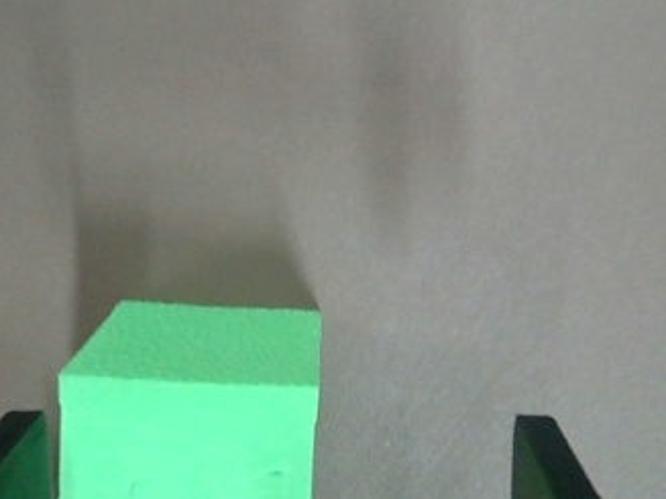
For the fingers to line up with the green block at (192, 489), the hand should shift 1.9 centimetres to the left.
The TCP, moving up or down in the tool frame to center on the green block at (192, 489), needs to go 0.8 centimetres down.
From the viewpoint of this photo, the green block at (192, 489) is 16.8 centimetres away.
